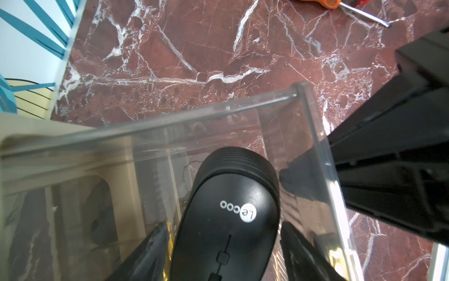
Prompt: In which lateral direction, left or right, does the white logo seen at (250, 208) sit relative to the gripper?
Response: right

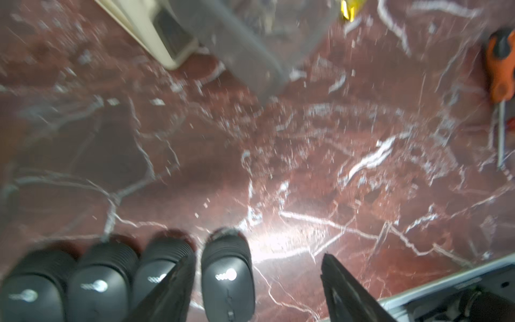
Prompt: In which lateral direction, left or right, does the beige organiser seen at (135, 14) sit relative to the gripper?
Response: left

